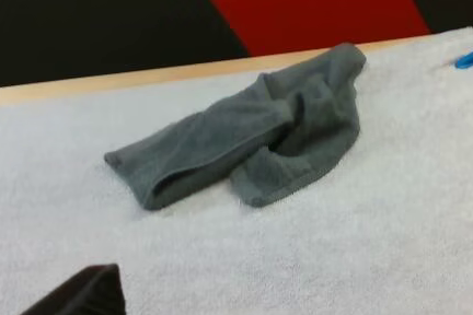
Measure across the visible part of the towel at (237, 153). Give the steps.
Real span: about 25.0 cm
Opposite edges: (140, 203), (354, 93)
Apparent span = sqrt((354 - 140)^2 + (203 - 93)^2) = 241 px
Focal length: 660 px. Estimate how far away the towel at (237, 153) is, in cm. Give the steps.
Distance = focal length * real span / apparent span = 660 * 25.0 / 241 = 68.5 cm
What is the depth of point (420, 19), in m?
1.09
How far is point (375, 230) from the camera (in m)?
0.55
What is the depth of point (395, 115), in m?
0.68
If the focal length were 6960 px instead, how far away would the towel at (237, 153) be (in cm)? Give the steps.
Distance = focal length * real span / apparent span = 6960 * 25.0 / 241 = 722.0 cm
